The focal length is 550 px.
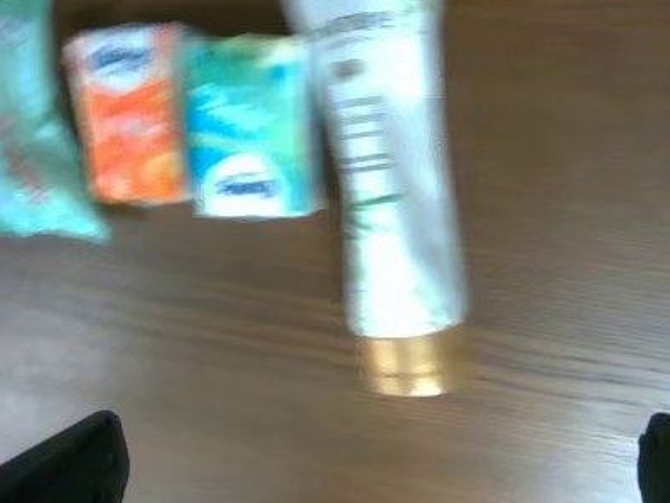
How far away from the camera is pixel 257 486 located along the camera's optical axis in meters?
0.325

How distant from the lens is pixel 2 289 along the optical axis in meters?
0.331

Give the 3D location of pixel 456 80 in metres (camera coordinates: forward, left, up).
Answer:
(0.235, -0.053, 0.075)

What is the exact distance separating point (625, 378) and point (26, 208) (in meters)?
0.297

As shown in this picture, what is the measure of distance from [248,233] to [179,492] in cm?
17.3

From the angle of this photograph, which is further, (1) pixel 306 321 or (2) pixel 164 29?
(1) pixel 306 321

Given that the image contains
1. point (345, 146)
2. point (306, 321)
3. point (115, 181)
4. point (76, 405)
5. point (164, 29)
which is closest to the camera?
point (345, 146)

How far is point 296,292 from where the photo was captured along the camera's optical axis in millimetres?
283

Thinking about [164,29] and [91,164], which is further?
[91,164]

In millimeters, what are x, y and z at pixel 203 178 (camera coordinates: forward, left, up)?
(247, 58, 33)

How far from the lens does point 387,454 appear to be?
0.972 feet

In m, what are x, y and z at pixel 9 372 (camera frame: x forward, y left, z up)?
(0.347, 0.197, -0.073)

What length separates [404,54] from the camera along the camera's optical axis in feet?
0.658

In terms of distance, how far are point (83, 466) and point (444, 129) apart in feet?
0.651

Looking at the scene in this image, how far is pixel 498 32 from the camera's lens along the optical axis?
22.5cm

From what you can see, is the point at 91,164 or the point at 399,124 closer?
the point at 399,124

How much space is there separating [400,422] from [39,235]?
222 millimetres

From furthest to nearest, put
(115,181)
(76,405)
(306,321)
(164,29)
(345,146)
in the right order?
(76,405), (306,321), (115,181), (164,29), (345,146)

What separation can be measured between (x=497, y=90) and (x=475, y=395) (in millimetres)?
149

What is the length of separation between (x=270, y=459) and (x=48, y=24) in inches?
9.75

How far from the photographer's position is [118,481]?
0.099 meters

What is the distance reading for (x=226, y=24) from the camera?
25.4cm

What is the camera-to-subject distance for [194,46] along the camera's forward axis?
9.17 inches
